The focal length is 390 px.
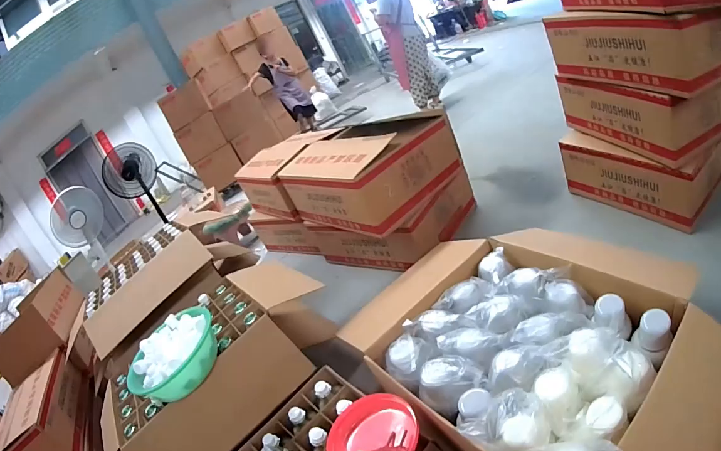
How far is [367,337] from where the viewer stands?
1.080 metres

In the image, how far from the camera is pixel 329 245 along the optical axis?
2.027 metres

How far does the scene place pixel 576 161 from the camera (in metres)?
1.523

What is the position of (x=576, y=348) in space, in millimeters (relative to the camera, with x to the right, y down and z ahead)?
(471, 262, 713)

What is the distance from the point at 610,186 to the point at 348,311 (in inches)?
49.34

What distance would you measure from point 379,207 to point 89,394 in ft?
5.843

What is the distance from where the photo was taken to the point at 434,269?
1.221 m

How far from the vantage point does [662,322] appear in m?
0.661

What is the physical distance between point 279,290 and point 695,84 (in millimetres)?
1586

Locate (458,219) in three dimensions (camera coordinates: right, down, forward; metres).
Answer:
(0.465, -0.033, 1.791)

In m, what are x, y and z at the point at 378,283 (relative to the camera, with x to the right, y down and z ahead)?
(0.080, 0.253, 1.667)

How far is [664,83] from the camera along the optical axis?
0.899 meters

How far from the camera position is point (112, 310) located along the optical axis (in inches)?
56.40

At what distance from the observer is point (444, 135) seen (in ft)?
5.306

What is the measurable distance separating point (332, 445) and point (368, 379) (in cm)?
48.2

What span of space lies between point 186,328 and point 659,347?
50.93 inches

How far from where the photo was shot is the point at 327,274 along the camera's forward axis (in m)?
1.894
